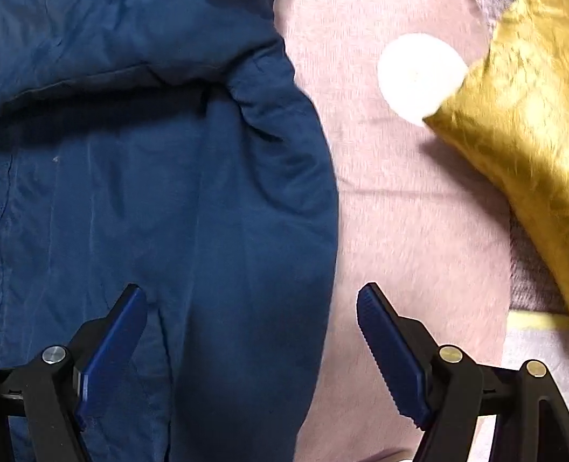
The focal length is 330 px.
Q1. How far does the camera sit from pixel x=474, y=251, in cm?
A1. About 18.2 centimeters

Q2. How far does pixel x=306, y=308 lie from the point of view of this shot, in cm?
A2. About 16.8 centimeters

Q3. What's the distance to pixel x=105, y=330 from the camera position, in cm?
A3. About 8.0 centimeters

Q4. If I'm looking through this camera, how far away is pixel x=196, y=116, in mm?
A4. About 196 millimeters

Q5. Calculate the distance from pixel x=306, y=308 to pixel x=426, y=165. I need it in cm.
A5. About 11.1 centimeters

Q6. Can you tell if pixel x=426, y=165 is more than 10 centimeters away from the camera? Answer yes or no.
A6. Yes

